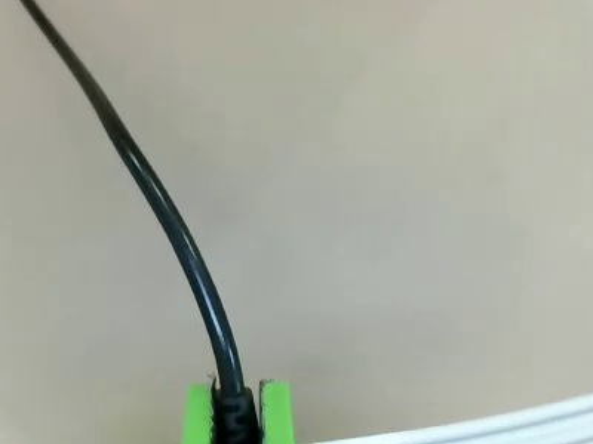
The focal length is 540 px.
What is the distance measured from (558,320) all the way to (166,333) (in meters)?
0.245

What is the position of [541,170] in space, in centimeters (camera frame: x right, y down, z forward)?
(16.1, -3.6, 32.6)

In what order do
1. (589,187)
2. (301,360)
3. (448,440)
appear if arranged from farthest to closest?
(448,440) → (589,187) → (301,360)

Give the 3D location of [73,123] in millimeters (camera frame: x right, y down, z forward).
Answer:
(-141, -66, 321)

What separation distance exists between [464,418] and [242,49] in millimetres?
267

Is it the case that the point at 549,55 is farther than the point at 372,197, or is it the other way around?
the point at 549,55

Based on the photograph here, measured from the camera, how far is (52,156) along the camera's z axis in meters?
0.317

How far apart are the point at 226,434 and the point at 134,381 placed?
0.193 metres

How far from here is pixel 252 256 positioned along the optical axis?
311 millimetres

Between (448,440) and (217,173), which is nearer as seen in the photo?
(217,173)

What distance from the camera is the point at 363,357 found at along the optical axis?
0.304 meters

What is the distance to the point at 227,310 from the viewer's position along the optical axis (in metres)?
0.306

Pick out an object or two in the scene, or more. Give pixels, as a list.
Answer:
- cable [144,188]

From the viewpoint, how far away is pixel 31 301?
0.993 ft

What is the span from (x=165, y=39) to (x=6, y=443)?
285 millimetres

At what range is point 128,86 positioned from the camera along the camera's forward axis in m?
0.325

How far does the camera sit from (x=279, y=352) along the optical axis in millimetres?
303

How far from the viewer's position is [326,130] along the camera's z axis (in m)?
0.325
